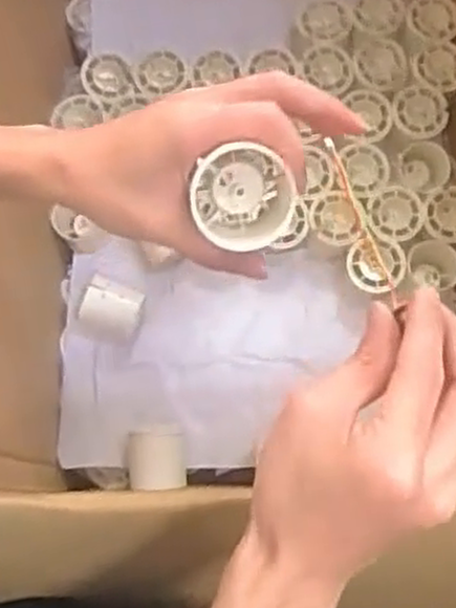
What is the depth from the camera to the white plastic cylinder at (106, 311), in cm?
77.5
